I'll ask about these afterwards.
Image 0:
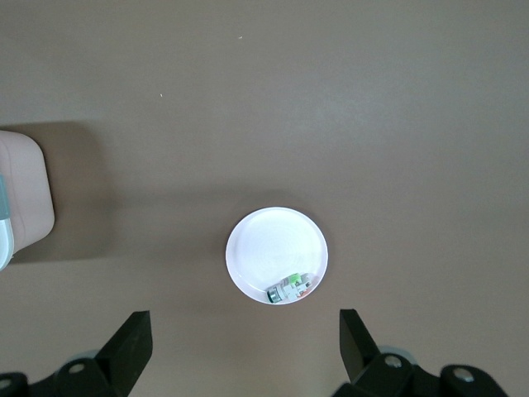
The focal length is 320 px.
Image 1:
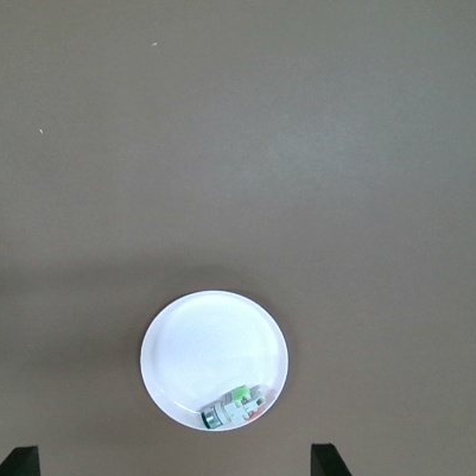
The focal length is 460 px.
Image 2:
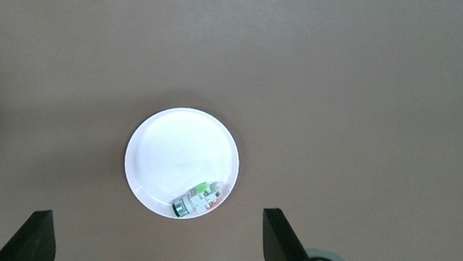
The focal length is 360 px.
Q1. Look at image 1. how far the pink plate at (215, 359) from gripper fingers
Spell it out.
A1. forty-three centimetres

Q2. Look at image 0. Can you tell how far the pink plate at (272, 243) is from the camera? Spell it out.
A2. fifty-nine centimetres

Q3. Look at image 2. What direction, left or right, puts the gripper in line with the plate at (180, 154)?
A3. right

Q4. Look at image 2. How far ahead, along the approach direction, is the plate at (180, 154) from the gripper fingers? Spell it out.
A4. forty-one centimetres

